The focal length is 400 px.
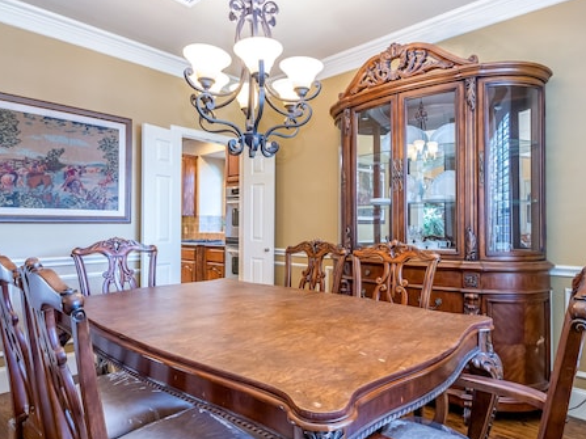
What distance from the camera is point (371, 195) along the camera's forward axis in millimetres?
2909

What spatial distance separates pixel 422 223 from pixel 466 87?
88 cm

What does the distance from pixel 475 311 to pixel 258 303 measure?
1322 millimetres

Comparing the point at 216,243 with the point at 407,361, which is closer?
the point at 407,361

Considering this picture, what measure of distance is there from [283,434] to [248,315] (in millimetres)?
721

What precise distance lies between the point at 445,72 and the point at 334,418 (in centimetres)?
231

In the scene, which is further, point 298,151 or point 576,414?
point 298,151

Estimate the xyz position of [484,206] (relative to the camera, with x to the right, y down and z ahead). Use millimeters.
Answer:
(1144, -76, 2311)

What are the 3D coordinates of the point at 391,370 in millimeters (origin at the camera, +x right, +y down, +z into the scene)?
(235, 358, 923)

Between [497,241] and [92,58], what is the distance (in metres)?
3.33

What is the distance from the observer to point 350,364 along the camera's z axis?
3.15 ft

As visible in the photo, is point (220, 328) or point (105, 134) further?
point (105, 134)

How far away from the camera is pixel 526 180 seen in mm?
2415

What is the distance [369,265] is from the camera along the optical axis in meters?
2.75

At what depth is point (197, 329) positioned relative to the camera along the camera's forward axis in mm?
1310

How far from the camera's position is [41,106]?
307cm

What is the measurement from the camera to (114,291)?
2260 millimetres

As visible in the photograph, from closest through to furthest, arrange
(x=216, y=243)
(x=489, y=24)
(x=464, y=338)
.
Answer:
(x=464, y=338)
(x=489, y=24)
(x=216, y=243)

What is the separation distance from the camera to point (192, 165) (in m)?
6.71

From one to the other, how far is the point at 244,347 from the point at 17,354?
2.61 feet

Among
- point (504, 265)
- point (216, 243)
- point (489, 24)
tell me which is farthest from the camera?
point (216, 243)

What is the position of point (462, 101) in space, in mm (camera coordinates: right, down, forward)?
(1040, -720, 2404)

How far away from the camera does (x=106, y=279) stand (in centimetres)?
242
